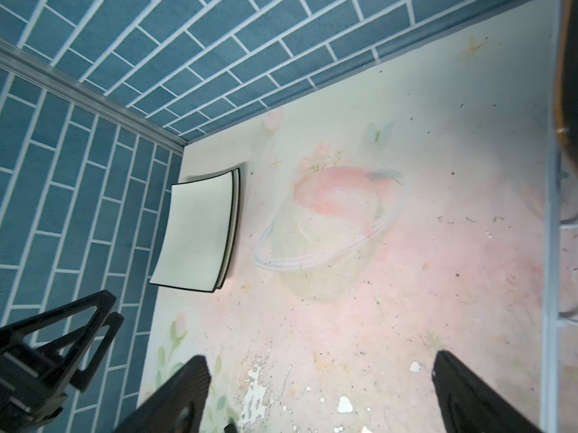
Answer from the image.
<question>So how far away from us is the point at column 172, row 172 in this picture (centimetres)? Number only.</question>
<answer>73.2</answer>
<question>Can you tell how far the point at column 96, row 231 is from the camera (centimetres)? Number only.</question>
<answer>58.5</answer>
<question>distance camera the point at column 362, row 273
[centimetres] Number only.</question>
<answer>31.5</answer>
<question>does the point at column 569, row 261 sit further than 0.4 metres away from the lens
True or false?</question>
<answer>False.</answer>
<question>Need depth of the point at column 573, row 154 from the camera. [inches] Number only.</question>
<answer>3.0</answer>
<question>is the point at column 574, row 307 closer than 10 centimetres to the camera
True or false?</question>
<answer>False.</answer>
